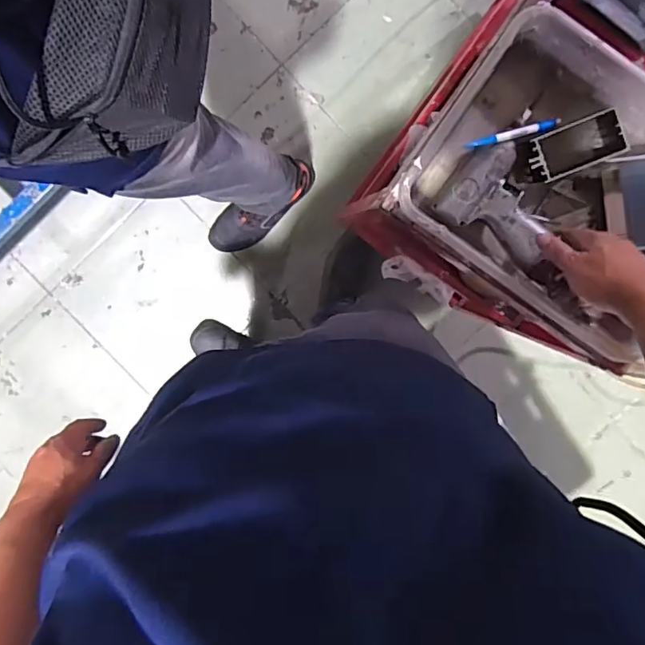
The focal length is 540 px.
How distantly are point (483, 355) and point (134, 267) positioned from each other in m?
0.92

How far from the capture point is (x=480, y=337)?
142.0 centimetres

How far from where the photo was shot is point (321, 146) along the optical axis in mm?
1293

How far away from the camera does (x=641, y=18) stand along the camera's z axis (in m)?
0.59

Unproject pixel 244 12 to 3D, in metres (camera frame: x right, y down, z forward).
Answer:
(-0.191, -0.759, 1.231)

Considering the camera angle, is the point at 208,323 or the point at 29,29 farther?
the point at 208,323

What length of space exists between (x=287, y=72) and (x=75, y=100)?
0.99m

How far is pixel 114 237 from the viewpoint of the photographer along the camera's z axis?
51.57 inches

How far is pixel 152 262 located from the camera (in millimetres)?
1328

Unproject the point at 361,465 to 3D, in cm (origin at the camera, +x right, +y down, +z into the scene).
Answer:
(1.8, 6.8, 27.4)

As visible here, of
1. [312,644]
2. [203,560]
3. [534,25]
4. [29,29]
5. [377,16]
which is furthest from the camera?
[377,16]

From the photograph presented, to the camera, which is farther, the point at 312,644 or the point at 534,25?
the point at 534,25

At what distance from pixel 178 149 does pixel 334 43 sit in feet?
2.67

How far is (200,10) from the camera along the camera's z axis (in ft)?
1.45

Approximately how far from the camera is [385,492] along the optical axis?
260mm

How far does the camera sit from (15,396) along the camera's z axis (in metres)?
1.37

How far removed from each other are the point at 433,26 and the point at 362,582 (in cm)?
133.9

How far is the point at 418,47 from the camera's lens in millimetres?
1251

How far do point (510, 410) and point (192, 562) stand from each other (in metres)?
1.30

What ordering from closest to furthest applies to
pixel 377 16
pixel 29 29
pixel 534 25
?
pixel 29 29
pixel 534 25
pixel 377 16

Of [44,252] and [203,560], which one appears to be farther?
[44,252]

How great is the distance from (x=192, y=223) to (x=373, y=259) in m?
0.46

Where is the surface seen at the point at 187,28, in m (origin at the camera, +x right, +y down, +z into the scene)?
(-0.116, -0.253, 0.432)
